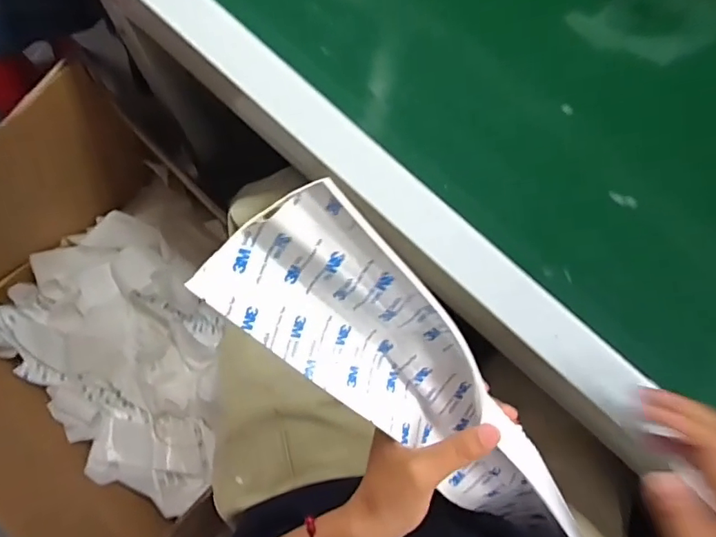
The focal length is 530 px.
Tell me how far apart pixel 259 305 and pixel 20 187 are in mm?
628

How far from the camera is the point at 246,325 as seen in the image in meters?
0.276

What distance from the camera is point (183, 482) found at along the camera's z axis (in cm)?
86.3

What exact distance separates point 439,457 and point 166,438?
707 millimetres

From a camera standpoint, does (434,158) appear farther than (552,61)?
Yes

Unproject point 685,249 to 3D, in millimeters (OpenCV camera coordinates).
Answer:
(565, -29, 948)

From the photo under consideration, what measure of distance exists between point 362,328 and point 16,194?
654mm

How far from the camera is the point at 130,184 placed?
3.207ft

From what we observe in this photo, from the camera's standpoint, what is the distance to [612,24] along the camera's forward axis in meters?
0.560

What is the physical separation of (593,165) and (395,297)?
0.889m

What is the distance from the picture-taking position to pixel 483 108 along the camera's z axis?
1.160 m

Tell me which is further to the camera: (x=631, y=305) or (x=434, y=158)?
(x=434, y=158)

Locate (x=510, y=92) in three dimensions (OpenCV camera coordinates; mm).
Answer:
(300, -348, 1104)

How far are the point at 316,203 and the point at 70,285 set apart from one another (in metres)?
0.792

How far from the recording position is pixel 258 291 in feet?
0.902

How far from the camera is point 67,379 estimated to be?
880mm

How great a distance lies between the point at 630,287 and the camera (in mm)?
1083

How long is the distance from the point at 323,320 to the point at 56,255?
774mm

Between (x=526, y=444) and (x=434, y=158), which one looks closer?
(x=526, y=444)

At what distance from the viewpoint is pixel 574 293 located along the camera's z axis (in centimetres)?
117.2

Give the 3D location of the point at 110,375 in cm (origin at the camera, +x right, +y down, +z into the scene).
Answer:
(-41.5, 18.1, 87.0)

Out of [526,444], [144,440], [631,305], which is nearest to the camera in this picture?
[526,444]

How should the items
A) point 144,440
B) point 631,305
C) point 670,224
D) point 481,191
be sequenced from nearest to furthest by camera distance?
1. point 144,440
2. point 670,224
3. point 631,305
4. point 481,191
